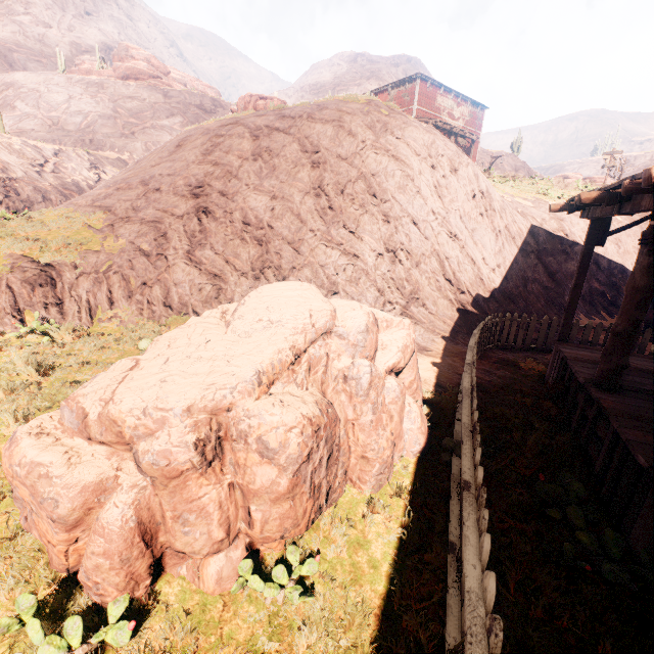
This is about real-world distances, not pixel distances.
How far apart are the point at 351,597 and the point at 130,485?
2.03 metres

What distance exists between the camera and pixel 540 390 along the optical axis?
20.2 ft

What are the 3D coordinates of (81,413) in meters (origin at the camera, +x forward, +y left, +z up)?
(2.68, 2.02, -0.71)

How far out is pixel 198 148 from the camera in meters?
13.8

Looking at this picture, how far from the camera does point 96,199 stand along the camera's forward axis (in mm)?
13164

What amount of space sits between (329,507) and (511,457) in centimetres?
264

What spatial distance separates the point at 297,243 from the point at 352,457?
7.96 metres

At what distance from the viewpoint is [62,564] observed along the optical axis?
8.56ft

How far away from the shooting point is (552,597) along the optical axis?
9.29ft

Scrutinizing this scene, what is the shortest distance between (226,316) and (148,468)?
227 cm

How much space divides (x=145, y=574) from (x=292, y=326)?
8.15ft

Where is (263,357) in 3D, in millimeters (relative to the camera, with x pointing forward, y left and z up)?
(3186, 622, -294)

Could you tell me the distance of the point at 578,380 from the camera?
5066 mm

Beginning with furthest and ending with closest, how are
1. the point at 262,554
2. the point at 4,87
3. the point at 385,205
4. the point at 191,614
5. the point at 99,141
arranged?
the point at 4,87 > the point at 99,141 > the point at 385,205 > the point at 262,554 > the point at 191,614

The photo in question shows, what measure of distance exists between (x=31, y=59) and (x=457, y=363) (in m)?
87.1

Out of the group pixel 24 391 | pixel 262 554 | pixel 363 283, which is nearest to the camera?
pixel 262 554

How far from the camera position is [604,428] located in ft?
14.1

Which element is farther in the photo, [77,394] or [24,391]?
[24,391]

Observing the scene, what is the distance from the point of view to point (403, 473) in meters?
4.13

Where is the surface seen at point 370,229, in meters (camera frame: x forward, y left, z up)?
(10.88, -1.45, 3.25)

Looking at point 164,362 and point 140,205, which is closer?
point 164,362

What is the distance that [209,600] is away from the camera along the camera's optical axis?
265 centimetres

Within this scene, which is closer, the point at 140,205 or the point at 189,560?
the point at 189,560
